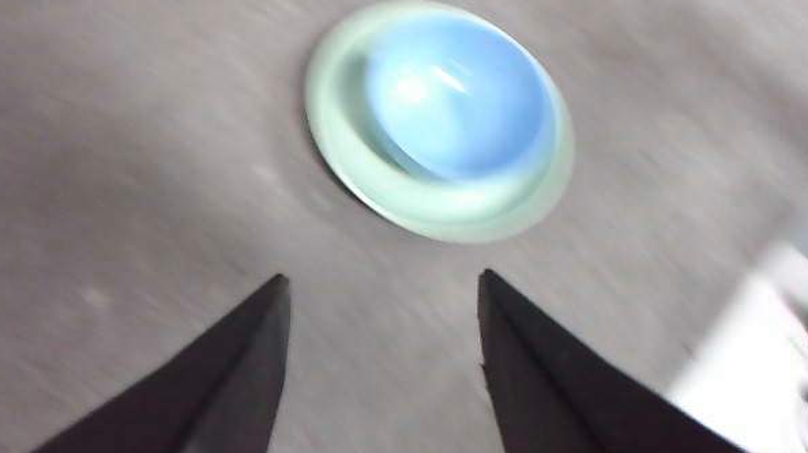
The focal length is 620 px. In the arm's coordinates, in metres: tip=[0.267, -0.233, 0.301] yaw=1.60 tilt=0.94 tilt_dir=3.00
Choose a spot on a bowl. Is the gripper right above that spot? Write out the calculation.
Bowl: at (458, 97)
Where the gripper would land: (278, 448)
Gap right in the picture ≈ 0.117 m
Gap up in the picture ≈ 0.251 m
Picture right, in the arm's axes = (cos(yaw), sin(yaw)) = (cos(1.60), sin(1.60)) = (-0.029, 1.000)
Picture up, in the arm's axes = (-sin(yaw), cos(yaw)) = (-1.000, -0.029)
Move = gap right × picture right + gap up × picture up = 0.117 × (-0.029, 1.000) + 0.251 × (-1.000, -0.029) = (-0.254, 0.110) m
Goal = tip + move = (0.267, -0.233) + (-0.254, 0.110) = (0.013, -0.123) m
Length of the move = √((-0.254)² + 0.110²) = 0.277 m
Lined up (within 0.02 m)? 0.277 ≥ 0.02, so no
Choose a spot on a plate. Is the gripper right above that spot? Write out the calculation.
Plate: at (337, 120)
Where the gripper would land: (278, 448)
Gap right in the picture ≈ 0.021 m
Gap up in the picture ≈ 0.212 m
Picture right, in the arm's axes = (cos(yaw), sin(yaw)) = (cos(1.60), sin(1.60)) = (-0.029, 1.000)
Picture up, in the arm's axes = (-sin(yaw), cos(yaw)) = (-1.000, -0.029)
Move = gap right × picture right + gap up × picture up = 0.021 × (-0.029, 1.000) + 0.212 × (-1.000, -0.029) = (-0.213, 0.015) m
Goal = tip + move = (0.267, -0.233) + (-0.213, 0.015) = (0.054, -0.218) m
Length of the move = √((-0.213)² + 0.015²) = 0.214 m
Lined up (within 0.02 m)? 0.214 ≥ 0.02, so no
